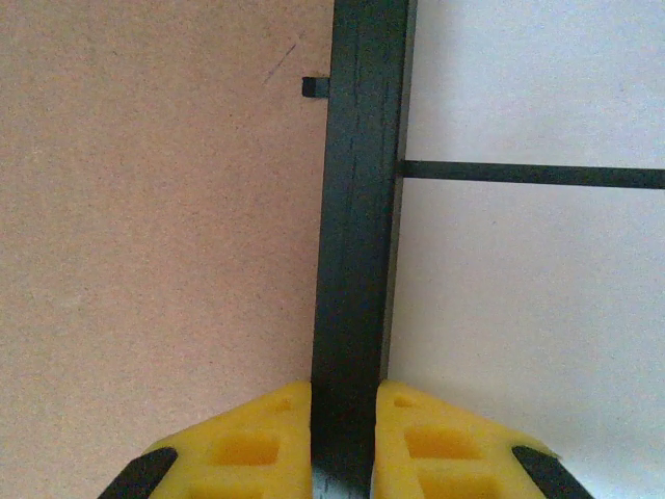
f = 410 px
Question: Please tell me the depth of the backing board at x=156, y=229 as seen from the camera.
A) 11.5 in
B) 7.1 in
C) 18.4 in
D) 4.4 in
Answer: D

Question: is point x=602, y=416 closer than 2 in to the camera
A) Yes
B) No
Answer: B

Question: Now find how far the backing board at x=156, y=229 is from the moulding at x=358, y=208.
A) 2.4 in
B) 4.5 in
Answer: A

